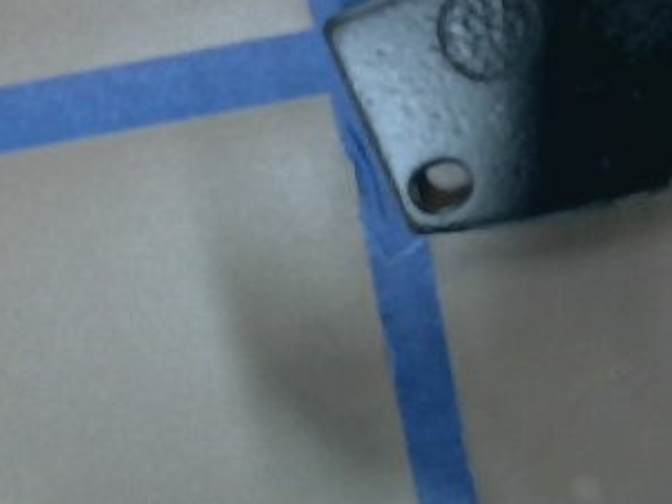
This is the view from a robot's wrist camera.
The camera sees the point at (65, 299) at a depth of 18 cm.
In camera coordinates, the point at (48, 460) has a depth of 18 cm.
In the real scene, the point at (65, 299) and the point at (519, 7) are separated by 9 cm, point to point.
Comparing the point at (572, 453) and the point at (519, 7), the more distant object is the point at (572, 453).
Straight-line distance, the point at (594, 16) to the point at (572, 453): 7 cm.
From the viewpoint of this photo, the point at (472, 114) is 15 cm away.
In the real scene, the point at (472, 114) and the point at (382, 389) are separated by 5 cm, point to point.
